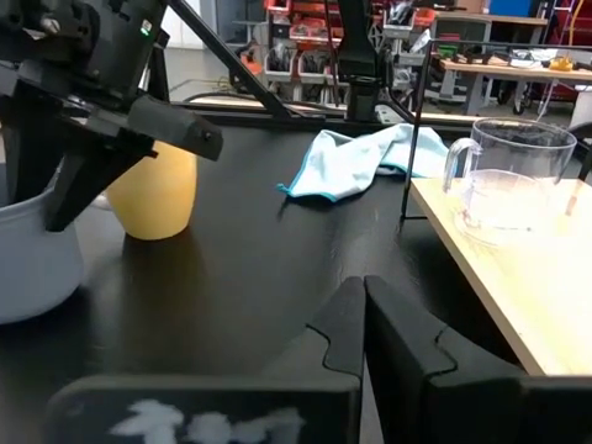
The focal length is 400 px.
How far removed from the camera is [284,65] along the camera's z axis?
219.9 cm

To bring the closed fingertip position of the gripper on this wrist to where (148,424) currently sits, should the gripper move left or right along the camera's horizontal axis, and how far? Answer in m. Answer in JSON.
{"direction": "left", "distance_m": 0.031}

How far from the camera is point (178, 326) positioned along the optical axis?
0.286 m

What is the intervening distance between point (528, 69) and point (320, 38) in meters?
1.070

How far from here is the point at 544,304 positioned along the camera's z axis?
247mm

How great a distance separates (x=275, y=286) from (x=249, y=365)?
0.263 feet

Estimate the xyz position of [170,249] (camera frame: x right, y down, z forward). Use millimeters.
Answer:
(-112, 25, 369)

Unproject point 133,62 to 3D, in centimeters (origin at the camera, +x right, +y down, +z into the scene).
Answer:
(-9.8, -9.7, 25.0)

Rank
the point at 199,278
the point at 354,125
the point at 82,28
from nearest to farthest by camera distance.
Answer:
the point at 82,28 < the point at 199,278 < the point at 354,125

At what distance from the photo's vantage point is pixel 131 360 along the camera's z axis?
0.853ft

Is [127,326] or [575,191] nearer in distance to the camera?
[127,326]

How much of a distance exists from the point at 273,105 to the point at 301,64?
5.240ft

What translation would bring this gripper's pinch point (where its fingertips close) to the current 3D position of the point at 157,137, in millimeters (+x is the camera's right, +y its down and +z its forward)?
(-94, -66, 119)

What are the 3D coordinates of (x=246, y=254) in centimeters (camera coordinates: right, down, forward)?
(-4.4, 2.9, 36.6)

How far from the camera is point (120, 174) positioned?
10.72 inches

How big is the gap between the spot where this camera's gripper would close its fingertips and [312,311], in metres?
0.201

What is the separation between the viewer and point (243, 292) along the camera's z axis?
1.049 feet

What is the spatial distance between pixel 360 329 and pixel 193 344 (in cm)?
22.4

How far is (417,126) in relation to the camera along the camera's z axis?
0.381m

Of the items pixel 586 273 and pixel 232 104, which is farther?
pixel 232 104

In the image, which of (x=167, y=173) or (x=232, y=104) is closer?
(x=167, y=173)

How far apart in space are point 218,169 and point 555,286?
40.3cm

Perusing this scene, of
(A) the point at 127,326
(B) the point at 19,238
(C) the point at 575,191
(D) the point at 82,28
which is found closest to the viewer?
(D) the point at 82,28

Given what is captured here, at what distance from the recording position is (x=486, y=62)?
6.735 feet

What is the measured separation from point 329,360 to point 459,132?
0.690 metres

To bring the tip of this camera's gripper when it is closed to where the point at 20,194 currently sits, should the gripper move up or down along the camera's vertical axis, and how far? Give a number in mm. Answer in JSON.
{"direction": "up", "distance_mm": 37}

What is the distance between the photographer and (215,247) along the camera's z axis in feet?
1.229
